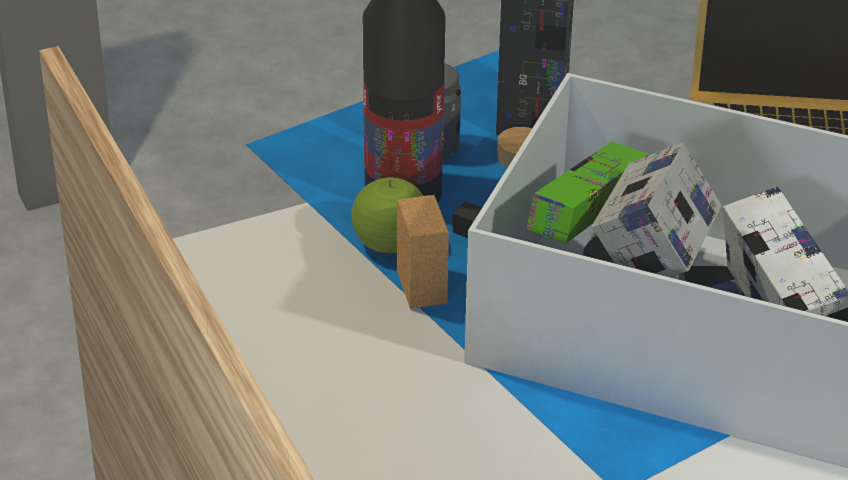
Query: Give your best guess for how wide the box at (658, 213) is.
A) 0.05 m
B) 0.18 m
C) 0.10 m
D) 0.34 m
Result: C
